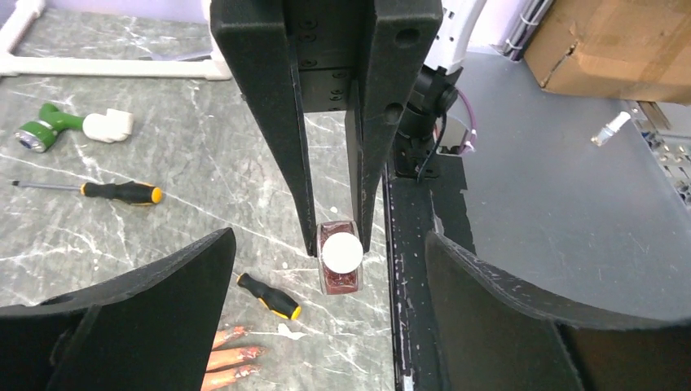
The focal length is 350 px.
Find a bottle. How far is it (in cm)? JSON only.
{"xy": [339, 246], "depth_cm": 13.2}
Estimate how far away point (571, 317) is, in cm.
6.3
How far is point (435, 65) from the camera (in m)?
0.449
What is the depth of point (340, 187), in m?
0.526
